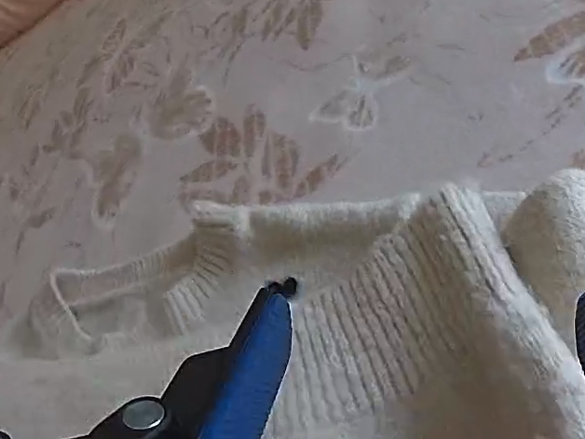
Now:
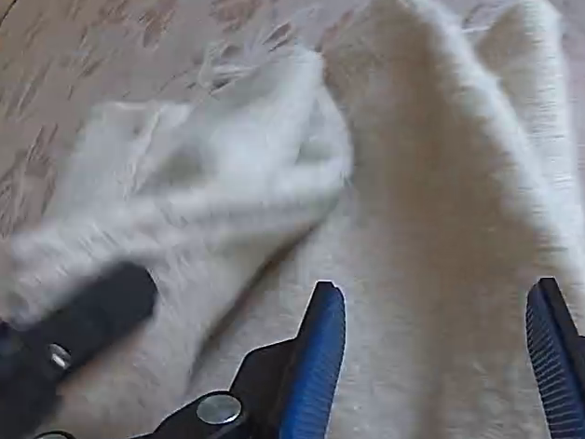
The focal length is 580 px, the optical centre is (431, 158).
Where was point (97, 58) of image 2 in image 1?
[47, 205]
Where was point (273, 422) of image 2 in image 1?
on the gripper
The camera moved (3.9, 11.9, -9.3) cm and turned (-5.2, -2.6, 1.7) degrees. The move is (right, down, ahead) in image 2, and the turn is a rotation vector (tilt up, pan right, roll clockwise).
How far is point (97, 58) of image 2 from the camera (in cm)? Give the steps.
In image 1: (47, 205)
Lens distortion: too large to triangulate
Estimated depth ≈ 54.0 cm
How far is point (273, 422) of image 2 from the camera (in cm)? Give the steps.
In image 1: it moves with the camera, so can't triangulate
Estimated depth ≈ 7.7 cm
